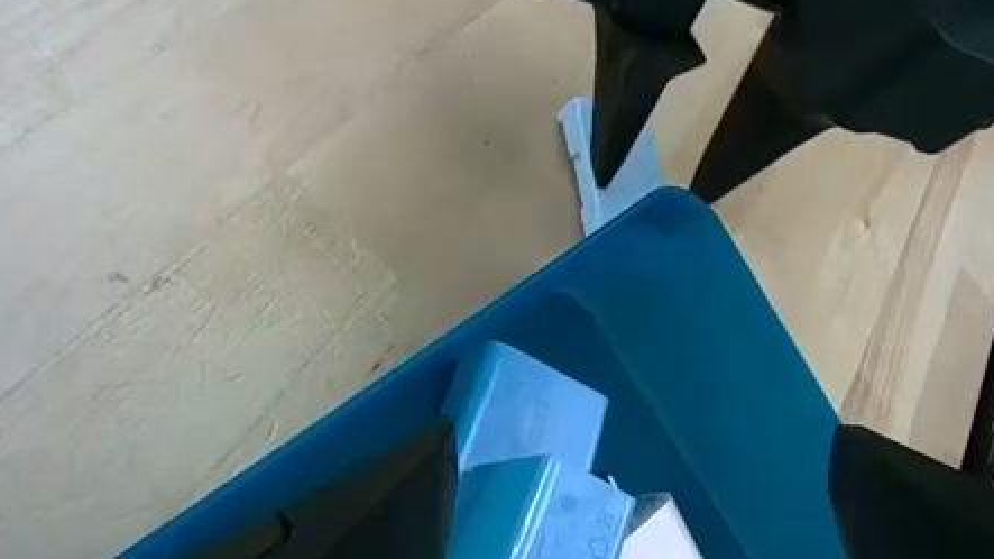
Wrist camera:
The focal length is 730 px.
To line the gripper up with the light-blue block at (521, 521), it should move 2.1 cm to the left and 3.6 cm down.
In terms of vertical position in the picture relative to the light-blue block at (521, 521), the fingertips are further up.
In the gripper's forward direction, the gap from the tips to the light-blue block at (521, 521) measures 3.5 cm.
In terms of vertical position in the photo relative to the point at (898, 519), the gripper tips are further up.
